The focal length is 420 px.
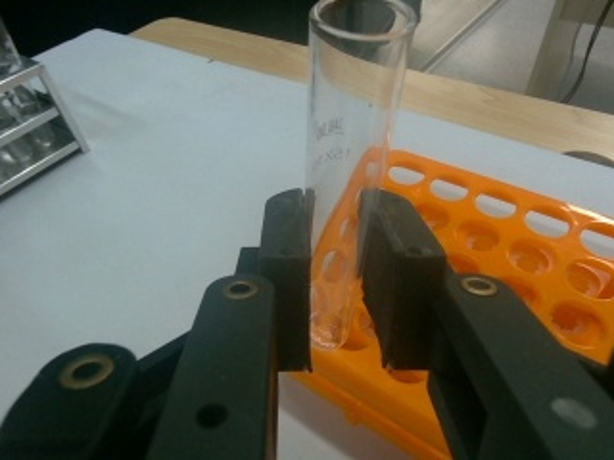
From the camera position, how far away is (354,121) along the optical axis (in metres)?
0.067

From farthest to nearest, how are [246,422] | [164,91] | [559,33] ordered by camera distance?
1. [559,33]
2. [164,91]
3. [246,422]

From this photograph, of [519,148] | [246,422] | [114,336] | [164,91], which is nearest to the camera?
[246,422]

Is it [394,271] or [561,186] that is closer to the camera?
[394,271]

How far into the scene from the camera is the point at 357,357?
149mm

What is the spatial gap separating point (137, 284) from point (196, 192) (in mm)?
79

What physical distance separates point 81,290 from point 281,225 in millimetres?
200

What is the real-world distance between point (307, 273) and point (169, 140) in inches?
11.42

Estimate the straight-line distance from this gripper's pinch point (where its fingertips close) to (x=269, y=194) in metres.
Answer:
0.176

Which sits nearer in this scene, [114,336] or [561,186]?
[114,336]

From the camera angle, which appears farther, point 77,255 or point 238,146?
point 238,146

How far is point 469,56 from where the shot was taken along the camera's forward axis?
71.58 inches

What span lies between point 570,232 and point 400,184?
7.7 cm

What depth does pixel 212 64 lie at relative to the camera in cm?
42.1

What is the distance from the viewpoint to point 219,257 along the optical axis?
24.9 cm

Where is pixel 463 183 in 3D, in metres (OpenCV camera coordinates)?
(0.077, -0.023, 0.205)

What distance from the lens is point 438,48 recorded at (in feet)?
6.159

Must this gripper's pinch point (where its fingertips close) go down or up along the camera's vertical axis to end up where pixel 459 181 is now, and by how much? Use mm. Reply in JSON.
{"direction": "up", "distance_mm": 31}

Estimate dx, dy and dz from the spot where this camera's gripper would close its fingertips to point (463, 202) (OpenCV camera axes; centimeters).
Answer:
(6.5, -1.9, 8.4)

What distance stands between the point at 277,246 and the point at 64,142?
30.8cm

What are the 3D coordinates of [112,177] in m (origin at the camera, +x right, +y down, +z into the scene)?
(-0.145, -0.039, 0.308)

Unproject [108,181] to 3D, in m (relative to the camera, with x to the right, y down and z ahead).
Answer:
(-0.147, -0.036, 0.306)

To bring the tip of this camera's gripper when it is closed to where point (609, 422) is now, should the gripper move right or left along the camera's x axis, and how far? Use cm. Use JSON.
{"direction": "right", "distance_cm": 2.6}

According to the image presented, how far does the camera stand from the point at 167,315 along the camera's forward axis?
22.4 cm

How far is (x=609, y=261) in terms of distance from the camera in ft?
0.546

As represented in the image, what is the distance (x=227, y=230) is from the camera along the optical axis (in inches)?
10.34
